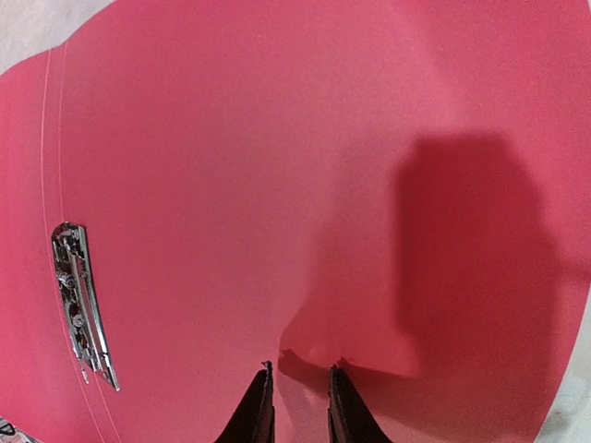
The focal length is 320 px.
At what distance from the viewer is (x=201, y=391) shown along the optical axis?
12.2 cm

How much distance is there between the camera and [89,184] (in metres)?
0.135

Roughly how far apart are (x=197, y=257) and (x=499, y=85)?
111 mm

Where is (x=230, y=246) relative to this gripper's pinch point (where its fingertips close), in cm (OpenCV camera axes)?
(-2.3, -4.4, 1.0)

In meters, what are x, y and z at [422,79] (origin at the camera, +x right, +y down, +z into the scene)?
(0.033, -0.037, 0.074)

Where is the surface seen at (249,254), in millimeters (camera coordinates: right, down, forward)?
(-15, 11, 101)

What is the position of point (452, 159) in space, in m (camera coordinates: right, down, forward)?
(0.040, -0.016, 0.073)

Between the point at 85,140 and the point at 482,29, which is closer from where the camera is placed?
the point at 482,29

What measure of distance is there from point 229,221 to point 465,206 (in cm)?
7.2

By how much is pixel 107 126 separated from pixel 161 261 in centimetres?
6.9

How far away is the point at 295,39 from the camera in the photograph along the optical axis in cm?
8.5

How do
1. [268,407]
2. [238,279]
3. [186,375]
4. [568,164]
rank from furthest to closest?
[186,375]
[238,279]
[268,407]
[568,164]

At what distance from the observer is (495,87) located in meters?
0.066

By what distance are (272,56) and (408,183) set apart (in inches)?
2.21

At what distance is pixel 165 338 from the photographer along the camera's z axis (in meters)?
0.125

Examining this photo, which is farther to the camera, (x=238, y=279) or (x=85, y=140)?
(x=85, y=140)

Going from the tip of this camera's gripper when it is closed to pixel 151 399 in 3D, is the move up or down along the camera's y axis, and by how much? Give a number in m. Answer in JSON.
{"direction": "down", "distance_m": 0.045}

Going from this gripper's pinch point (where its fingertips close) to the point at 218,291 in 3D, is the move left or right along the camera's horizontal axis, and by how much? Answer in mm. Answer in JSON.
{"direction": "left", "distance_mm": 29}

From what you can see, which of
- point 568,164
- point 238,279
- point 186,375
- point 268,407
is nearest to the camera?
point 568,164

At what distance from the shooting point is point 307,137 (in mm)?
88

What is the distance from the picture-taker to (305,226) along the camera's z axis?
92 millimetres

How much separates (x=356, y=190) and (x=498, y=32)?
0.061 m

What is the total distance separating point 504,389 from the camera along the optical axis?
7.3cm

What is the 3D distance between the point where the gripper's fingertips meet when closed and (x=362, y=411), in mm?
31

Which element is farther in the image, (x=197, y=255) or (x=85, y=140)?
(x=85, y=140)

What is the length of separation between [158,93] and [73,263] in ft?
0.350

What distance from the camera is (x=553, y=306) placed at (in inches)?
2.60
